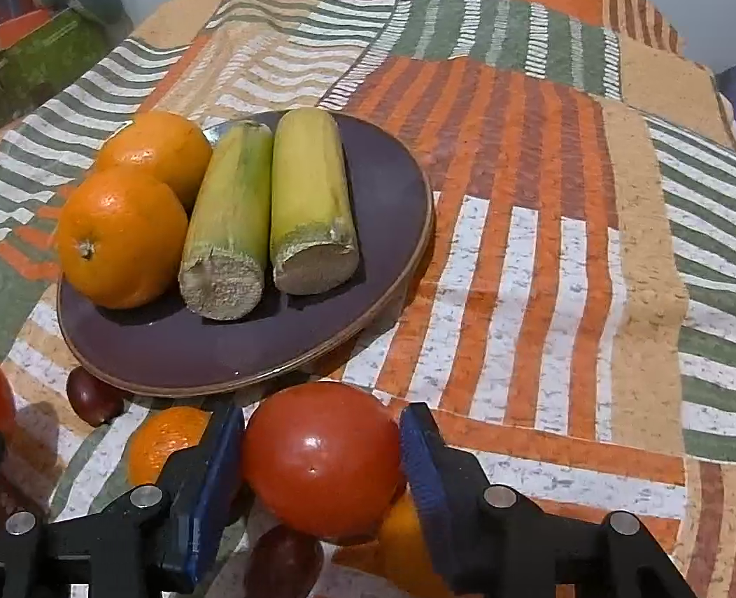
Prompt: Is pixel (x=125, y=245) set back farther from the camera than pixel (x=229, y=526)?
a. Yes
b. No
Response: a.

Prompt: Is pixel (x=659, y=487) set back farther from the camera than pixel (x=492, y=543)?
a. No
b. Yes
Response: b.

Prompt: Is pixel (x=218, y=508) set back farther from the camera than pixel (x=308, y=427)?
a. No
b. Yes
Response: a.

